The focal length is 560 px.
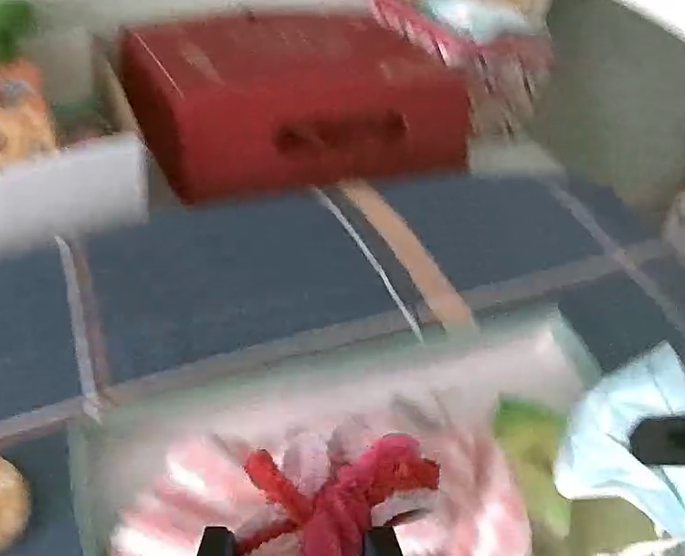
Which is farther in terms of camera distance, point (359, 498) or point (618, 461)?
point (618, 461)

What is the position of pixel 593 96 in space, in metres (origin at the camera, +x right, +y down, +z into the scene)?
(0.572, -0.441, 1.161)

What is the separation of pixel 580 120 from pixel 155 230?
1.11 metres

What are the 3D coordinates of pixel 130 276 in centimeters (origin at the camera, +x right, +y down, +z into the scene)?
(-14.0, -0.5, 35.5)

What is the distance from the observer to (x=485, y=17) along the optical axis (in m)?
0.63

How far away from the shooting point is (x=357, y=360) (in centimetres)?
30.7

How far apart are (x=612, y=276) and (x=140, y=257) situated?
37.9cm

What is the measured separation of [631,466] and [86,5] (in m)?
0.71

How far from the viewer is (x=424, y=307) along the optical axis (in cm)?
37.7

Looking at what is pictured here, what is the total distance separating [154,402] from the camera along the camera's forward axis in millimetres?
259

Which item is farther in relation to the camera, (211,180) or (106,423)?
(211,180)

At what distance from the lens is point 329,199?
0.46 metres

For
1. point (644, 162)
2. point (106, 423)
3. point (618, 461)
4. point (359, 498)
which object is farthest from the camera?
point (644, 162)

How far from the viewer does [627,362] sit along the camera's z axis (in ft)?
1.23

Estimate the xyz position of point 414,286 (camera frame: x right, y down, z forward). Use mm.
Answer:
(50, 5, 391)

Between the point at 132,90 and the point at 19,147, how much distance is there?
203mm

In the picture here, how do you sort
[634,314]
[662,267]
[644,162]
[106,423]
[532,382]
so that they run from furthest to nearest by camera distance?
1. [644,162]
2. [662,267]
3. [634,314]
4. [532,382]
5. [106,423]

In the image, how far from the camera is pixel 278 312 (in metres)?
0.35

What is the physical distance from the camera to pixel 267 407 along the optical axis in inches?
11.41

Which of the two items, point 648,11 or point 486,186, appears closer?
point 486,186

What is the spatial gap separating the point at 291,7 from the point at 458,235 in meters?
0.47

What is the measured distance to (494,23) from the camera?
0.63 metres

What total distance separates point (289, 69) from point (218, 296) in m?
0.29
